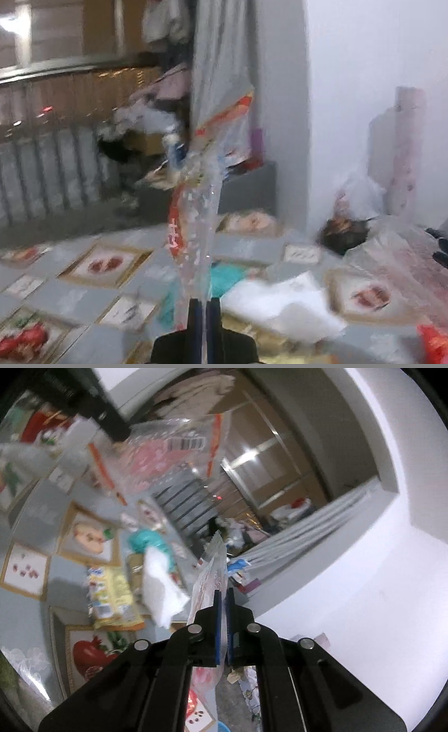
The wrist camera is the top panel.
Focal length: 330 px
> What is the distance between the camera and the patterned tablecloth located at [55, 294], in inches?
The depth is 17 in.
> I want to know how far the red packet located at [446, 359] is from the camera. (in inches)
Roughly 9 in.
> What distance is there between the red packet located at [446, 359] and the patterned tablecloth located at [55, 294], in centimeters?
About 52 cm, straight-line.
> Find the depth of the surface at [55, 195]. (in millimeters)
Looks like 2197 mm.
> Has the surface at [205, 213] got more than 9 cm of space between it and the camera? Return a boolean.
true
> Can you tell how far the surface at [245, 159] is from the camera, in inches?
I'd estimate 58 in.
